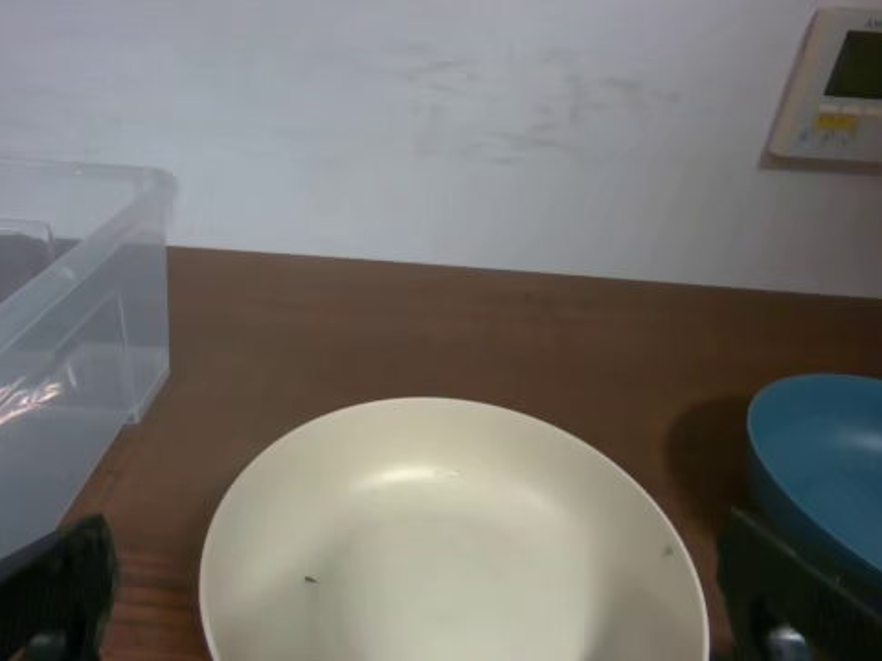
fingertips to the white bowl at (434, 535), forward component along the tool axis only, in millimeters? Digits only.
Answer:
164
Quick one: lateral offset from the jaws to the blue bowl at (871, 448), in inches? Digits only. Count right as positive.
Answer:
12.1
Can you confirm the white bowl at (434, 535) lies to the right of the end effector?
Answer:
Yes
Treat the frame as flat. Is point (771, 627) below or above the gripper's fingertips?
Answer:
Below
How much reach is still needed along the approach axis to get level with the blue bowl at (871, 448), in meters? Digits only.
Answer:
0.252
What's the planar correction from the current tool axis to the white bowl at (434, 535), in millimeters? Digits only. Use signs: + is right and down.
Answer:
[15, 154]
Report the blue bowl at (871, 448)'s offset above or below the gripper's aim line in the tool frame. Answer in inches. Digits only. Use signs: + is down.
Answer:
6.4
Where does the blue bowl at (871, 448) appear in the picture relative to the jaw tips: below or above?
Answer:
Above
